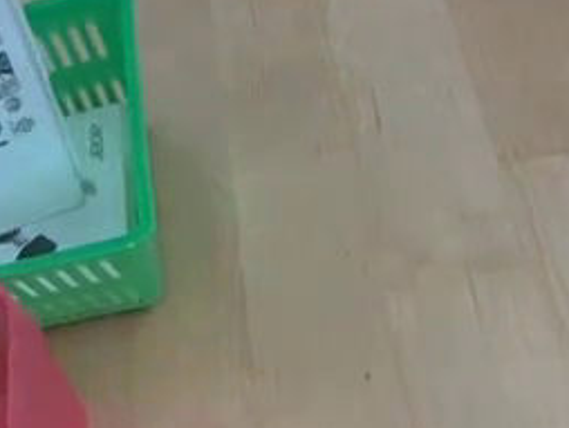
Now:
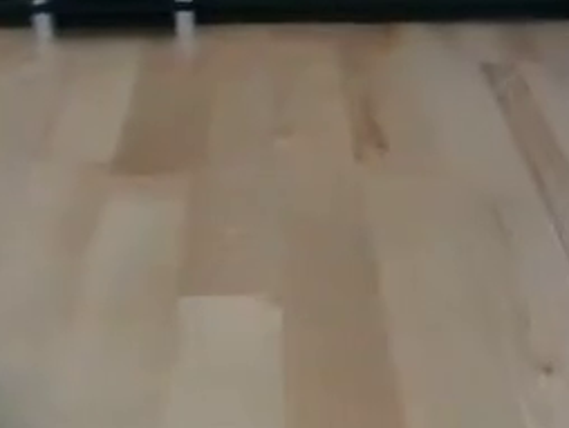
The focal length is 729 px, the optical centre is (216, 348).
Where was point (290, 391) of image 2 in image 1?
[457, 20]
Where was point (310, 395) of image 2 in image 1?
[480, 19]
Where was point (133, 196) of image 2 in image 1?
out of view
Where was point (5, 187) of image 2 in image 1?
out of view
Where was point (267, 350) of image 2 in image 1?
out of view
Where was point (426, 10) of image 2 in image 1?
out of view
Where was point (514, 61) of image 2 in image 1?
out of view
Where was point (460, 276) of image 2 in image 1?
out of view
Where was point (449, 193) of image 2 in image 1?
out of view
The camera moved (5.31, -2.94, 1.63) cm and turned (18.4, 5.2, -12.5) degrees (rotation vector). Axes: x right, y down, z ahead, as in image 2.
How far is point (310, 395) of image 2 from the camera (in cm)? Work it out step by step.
Same point in image 1: (480, 19)
Lens distortion: small
With the camera's turn undone = (480, 19) rotated by (-18.4, -5.2, 12.5) degrees = (425, 327)
Shift in x = 425 - 310 = 115 px
Pixels from centre = 425 - 216 = 209 px
Depth = (focal length · move right - pixels from centre · move ahead) / shift = (729 · 5.31 - 209 · 1.63) / 115 = (3870.99 - 340.67) / 115 = 3530.32 / 115 = 30.7 cm
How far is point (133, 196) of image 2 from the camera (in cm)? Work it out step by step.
Same point in image 1: out of view, so can't triangulate
Estimated depth ≈ 39.8 cm
